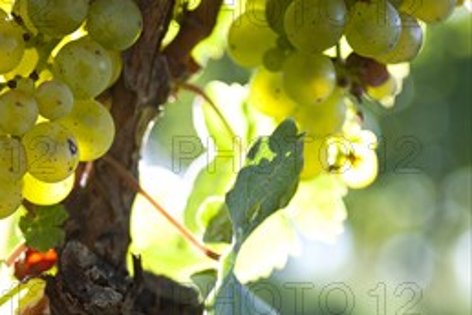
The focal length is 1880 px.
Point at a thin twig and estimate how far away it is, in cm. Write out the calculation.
Pixel: (160, 207)
Endpoints: (105, 156), (216, 260)
Apparent span = sqrt((216 - 105)^2 + (260 - 156)^2) = 152 px
Real span: about 3.6 cm
Distance = focal length * real span / apparent span = 1880 * 3.6 / 152 = 44.5 cm
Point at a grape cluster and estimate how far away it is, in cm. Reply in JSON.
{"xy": [343, 0], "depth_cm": 41.2}
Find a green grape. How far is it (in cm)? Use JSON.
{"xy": [251, 33], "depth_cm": 44.0}
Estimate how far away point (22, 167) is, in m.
0.393
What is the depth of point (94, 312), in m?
0.426
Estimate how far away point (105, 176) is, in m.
0.447
